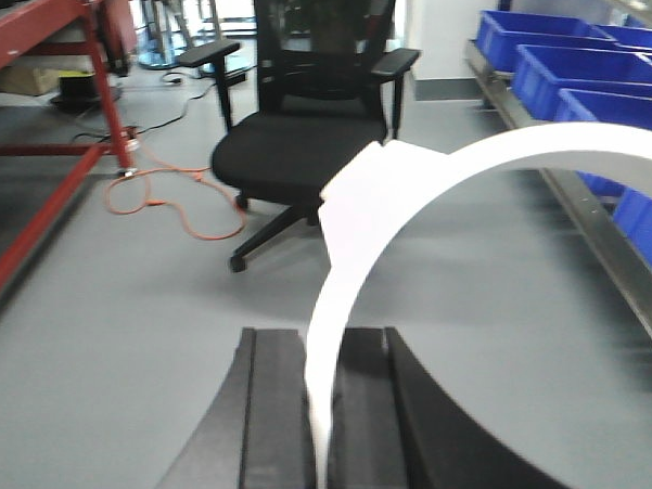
Operator: From the camera's point of view, is the similar white curved pipe located at x=491, y=157 or pixel x=547, y=265 farther away?
Robot: Pixel x=547, y=265 is further away.
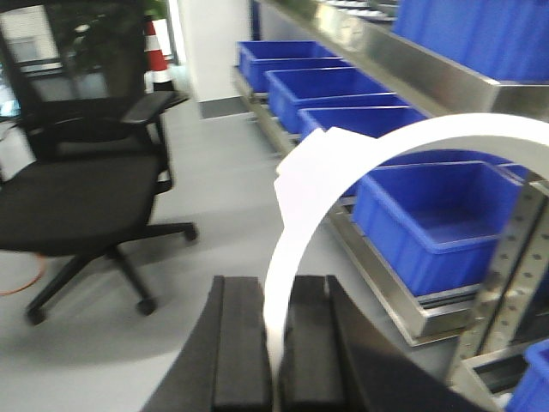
Operator: From the camera's point of view, is the pipe located at x=412, y=138 or pixel x=187, y=209 farther away?
Robot: Pixel x=187, y=209 is further away.
